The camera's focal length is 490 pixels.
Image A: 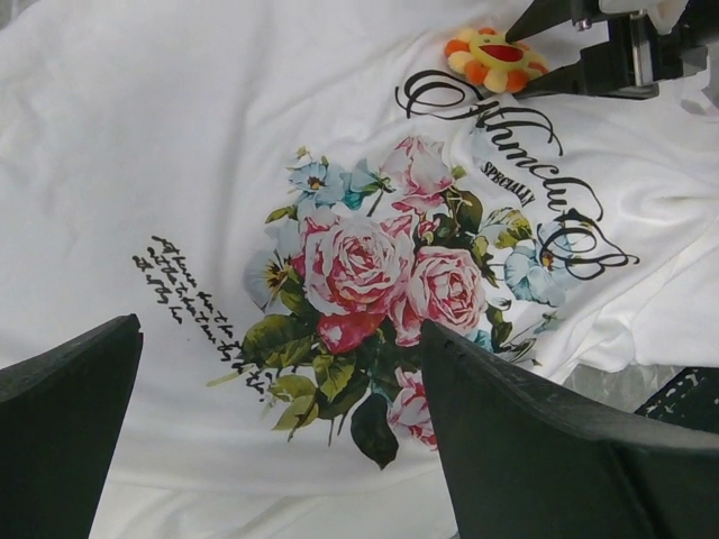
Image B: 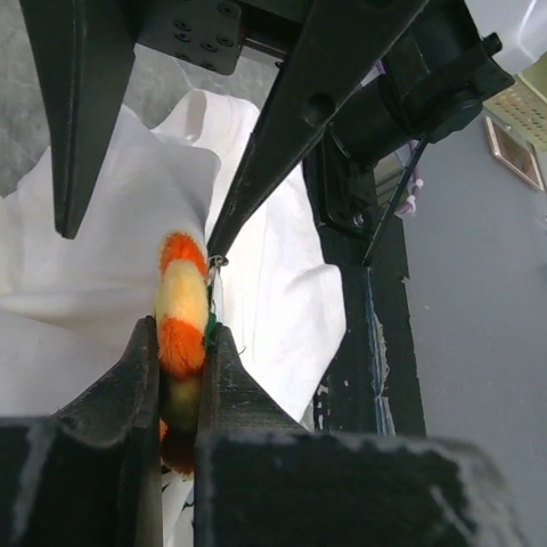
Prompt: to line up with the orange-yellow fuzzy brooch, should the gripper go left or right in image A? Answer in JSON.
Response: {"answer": "right"}

